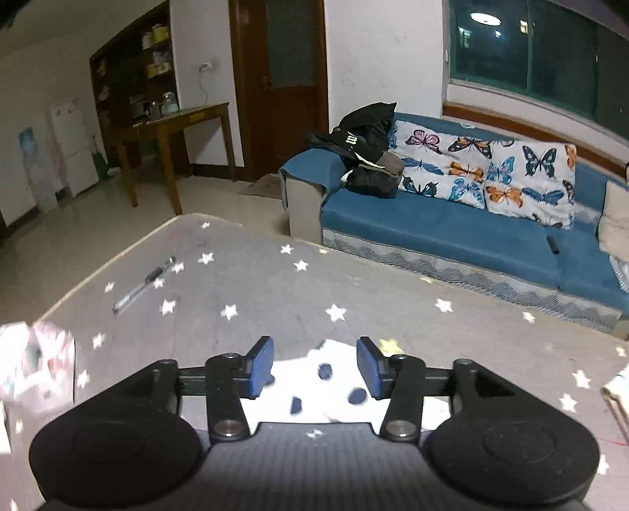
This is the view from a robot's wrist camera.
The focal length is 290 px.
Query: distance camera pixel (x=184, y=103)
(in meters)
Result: About 2.3 m.
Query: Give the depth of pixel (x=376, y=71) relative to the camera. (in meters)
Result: Approximately 1.5 m.
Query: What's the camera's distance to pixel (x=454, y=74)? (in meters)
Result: Approximately 1.7 m.
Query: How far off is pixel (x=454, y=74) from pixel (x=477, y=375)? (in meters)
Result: Around 2.5 m, point to point.
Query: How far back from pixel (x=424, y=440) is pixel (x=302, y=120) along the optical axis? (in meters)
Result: by 2.0 m
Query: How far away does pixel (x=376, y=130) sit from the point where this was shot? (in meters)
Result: Approximately 1.5 m.
